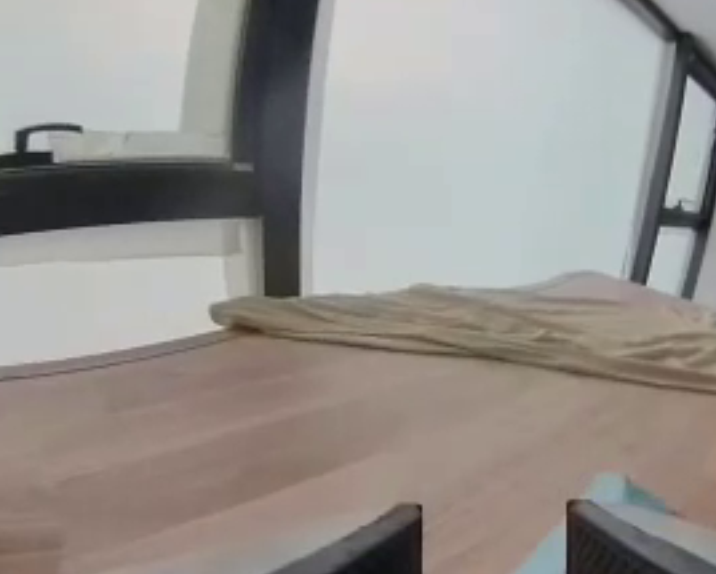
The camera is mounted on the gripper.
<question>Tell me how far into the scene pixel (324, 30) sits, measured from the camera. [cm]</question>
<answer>approximately 81.6 cm</answer>
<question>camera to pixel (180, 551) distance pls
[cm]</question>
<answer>approximately 22.5 cm</answer>
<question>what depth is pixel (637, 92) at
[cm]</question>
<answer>approximately 135.8 cm</answer>
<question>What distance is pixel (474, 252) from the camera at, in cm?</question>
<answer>approximately 120.3 cm</answer>
